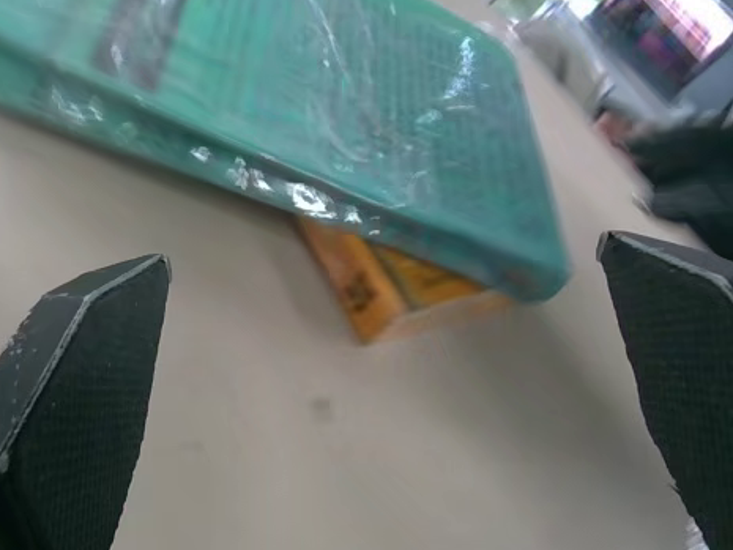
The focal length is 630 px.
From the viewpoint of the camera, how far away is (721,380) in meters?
0.074

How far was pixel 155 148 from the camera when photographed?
0.664ft

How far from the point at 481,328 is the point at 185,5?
19.9 centimetres

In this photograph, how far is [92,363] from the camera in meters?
0.070

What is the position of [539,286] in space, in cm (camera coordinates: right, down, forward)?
(7.7, 0.5, 28.5)

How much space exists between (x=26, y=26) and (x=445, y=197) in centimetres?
16.8

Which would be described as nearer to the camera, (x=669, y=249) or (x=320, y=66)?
(x=669, y=249)

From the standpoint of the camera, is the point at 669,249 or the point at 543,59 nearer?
the point at 669,249

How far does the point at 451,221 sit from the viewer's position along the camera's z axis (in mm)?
255

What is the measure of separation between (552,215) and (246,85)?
0.160m

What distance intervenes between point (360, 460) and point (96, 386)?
0.481 ft

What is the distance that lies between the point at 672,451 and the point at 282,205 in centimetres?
16.7

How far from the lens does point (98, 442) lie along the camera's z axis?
0.072m

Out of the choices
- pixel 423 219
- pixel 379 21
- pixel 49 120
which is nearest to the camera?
pixel 49 120

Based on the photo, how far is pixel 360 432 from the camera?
216 mm

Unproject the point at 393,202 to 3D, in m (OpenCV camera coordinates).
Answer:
(0.010, -0.029, 0.243)

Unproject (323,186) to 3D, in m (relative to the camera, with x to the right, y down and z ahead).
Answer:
(-0.016, -0.033, 0.230)

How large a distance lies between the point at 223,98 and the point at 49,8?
6.3 cm

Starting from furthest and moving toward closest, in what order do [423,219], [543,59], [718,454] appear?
[543,59] > [423,219] > [718,454]

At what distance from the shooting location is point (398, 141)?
0.895 feet

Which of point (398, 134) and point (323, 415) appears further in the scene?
point (398, 134)

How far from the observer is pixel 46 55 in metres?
0.179

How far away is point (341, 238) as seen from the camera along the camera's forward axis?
244 millimetres
